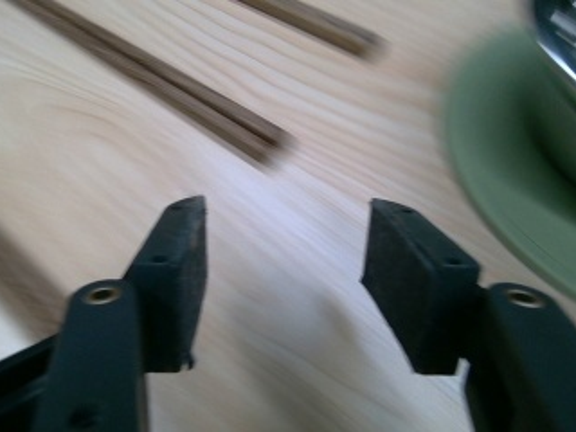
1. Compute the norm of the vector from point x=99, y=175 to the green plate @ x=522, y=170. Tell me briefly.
Straight line: 0.157 m.
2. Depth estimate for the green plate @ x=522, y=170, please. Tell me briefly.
Roughly 0.150 m from the viewpoint.
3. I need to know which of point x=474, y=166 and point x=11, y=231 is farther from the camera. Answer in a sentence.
Point x=474, y=166 is the farther one.
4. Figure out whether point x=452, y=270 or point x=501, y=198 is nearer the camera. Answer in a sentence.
Point x=452, y=270 is the nearer one.
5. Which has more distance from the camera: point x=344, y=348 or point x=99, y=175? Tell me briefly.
Looks like point x=99, y=175.
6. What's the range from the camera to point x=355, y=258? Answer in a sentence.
The camera is 0.132 m from point x=355, y=258.
